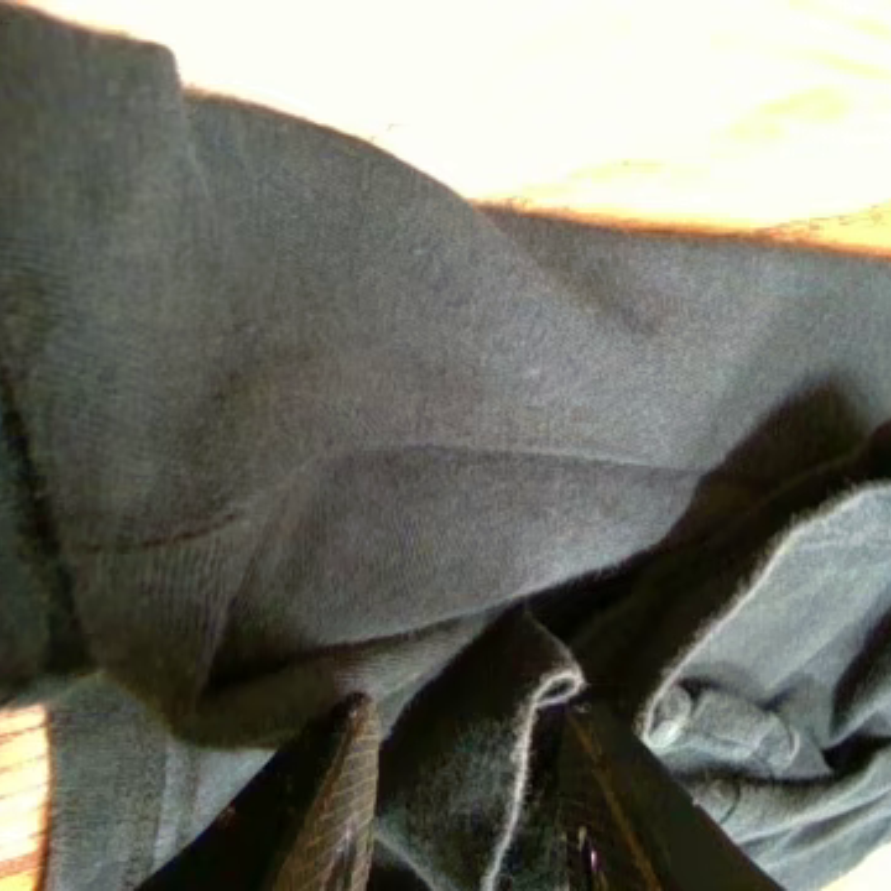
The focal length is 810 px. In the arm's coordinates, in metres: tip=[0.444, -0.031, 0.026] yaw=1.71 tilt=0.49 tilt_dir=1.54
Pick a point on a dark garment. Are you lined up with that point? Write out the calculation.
Dark garment: at (206, 419)
Spot straight below the gripper: (384, 599)
Gap right in the image ≈ -0.020 m
Gap up in the image ≈ 0.033 m
Image right, in the arm's axes = (cos(yaw), sin(yaw)) = (cos(1.71), sin(1.71)) = (-0.139, 0.990)
Image up, in the arm's axes = (-sin(yaw), cos(yaw)) = (-0.990, -0.139)
Move = gap right · image right + gap up · image up = -0.020 · (-0.139, 0.990) + 0.033 · (-0.990, -0.139) = (-0.030, -0.024) m
Target = tip + move = (0.444, -0.031) + (-0.030, -0.024) = (0.414, -0.055) m
Length of the move = √((-0.030)² + (-0.024)²) = 0.038 m
Lined up (within 0.02 m)? 0.038 ≥ 0.02, so no
